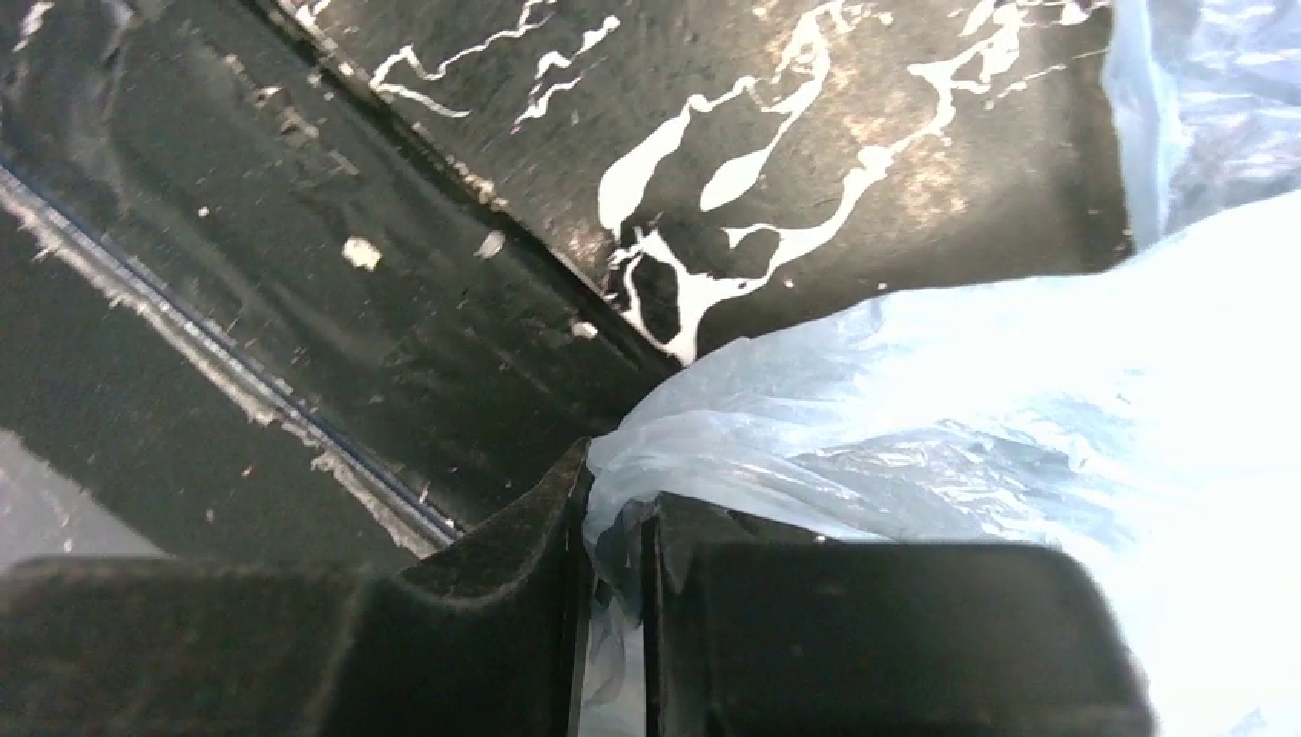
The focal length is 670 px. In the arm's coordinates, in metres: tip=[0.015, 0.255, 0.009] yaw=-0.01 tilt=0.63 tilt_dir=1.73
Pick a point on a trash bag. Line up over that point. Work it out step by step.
Trash bag: pixel (1050, 410)
Spot straight below the gripper: (616, 454)
Offset right in the picture: about 0.085 m
Offset up in the picture: about 0.017 m
Picture right, in the arm's axes = (cos(yaw), sin(yaw)) = (cos(-0.01), sin(-0.01)) = (1.000, -0.010)
Picture up, in the arm's axes = (-sin(yaw), cos(yaw)) = (0.010, 1.000)
Move = offset right * picture right + offset up * picture up = 0.085 * (1.000, -0.010) + 0.017 * (0.010, 1.000) = (0.085, 0.016) m
Target = tip + move = (0.015, 0.255) + (0.085, 0.016) = (0.100, 0.271) m
Distance to move = sqrt(0.085^2 + 0.016^2) = 0.086 m
Lined up to begin with (within 0.02 m)? 0.086 >= 0.02, so no
